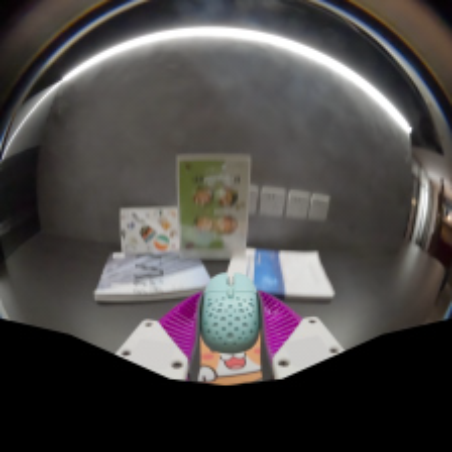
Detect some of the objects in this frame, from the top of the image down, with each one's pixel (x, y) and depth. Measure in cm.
green menu sign: [212, 190], 50.5 cm
white wall socket: [253, 192], 59.5 cm
white wall socket: [271, 198], 60.3 cm
white wall socket: [297, 202], 61.3 cm
white wall socket: [319, 202], 61.8 cm
white patterned card: [144, 231], 55.0 cm
white and blue book: [279, 273], 47.3 cm
white and blue book: [124, 277], 39.4 cm

